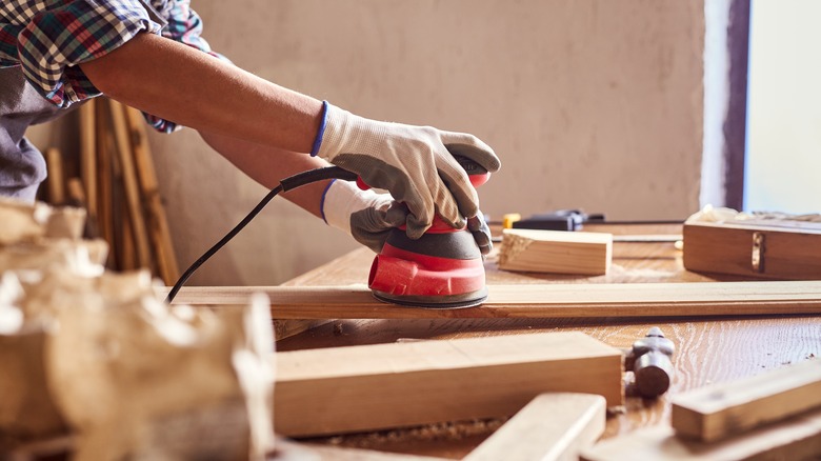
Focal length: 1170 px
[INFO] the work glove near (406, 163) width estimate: 0.12 m
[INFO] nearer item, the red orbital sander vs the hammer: the hammer
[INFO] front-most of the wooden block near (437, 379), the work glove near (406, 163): the wooden block
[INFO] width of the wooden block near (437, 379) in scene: 0.07 m
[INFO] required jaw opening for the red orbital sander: 0.12 m
